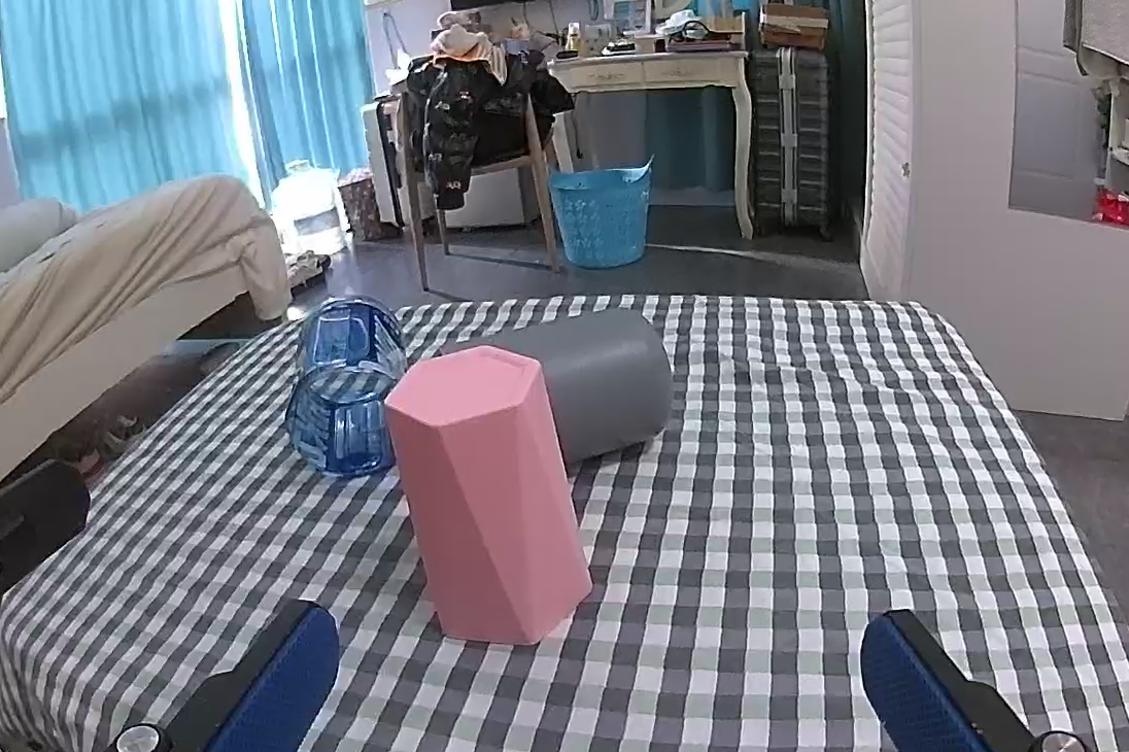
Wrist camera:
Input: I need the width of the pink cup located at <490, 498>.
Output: around 55 millimeters
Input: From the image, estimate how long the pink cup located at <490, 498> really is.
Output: around 109 millimeters
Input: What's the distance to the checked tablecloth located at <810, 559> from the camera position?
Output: around 249 millimeters
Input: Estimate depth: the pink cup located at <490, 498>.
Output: around 196 millimeters
